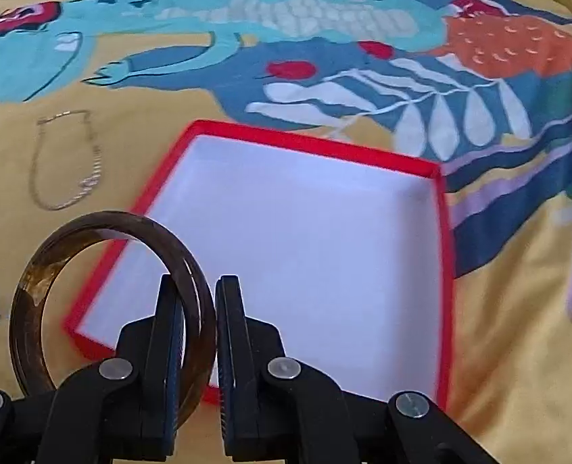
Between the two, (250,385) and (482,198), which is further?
(482,198)

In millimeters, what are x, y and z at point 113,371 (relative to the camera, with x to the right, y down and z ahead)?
(-32, 28, 73)

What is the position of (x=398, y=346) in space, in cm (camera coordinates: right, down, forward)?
(7.1, 7.0, 24.5)

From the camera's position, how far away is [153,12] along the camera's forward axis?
0.62 metres

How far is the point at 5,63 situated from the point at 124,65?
0.715 feet

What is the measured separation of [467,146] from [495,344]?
0.22 meters

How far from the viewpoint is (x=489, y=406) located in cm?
20.1

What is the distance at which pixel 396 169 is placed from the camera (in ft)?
1.05

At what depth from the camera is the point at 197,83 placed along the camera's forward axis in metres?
0.44

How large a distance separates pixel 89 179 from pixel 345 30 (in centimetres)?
45.0

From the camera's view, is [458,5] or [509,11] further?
[458,5]

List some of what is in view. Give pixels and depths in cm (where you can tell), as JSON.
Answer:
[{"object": "darker brown bangle", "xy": [81, 244]}, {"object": "open red box", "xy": [443, 261], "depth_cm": 26.0}]

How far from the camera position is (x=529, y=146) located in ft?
1.26

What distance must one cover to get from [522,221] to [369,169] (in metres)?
0.14

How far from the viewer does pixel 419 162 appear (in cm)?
31.1

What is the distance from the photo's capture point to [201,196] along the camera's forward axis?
320 millimetres

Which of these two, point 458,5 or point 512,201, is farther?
point 458,5

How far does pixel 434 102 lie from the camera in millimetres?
439
